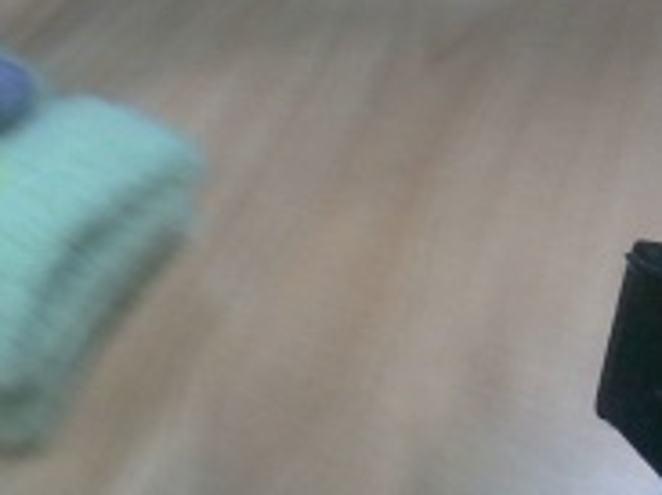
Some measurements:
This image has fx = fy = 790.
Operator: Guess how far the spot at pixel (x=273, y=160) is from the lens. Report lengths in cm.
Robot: 18.2 cm
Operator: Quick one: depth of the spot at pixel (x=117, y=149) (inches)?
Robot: 5.7 in
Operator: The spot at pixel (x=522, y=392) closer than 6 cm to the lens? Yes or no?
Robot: no
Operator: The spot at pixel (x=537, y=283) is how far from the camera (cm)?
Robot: 16.3 cm
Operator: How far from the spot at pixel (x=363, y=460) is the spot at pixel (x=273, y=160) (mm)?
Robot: 75 mm
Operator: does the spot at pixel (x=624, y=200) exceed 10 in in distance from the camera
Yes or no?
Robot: no
